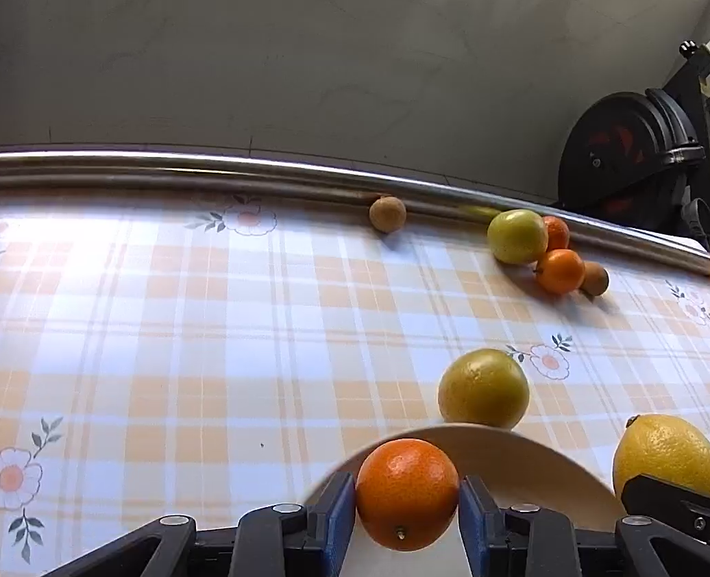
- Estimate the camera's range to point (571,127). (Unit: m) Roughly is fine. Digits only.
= 1.46
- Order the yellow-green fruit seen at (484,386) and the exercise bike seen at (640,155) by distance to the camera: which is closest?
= yellow-green fruit
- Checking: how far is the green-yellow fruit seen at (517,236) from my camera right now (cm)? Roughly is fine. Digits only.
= 37
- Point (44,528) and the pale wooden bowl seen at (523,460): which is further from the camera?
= pale wooden bowl seen at (523,460)
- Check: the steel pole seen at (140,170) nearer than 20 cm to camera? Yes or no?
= no
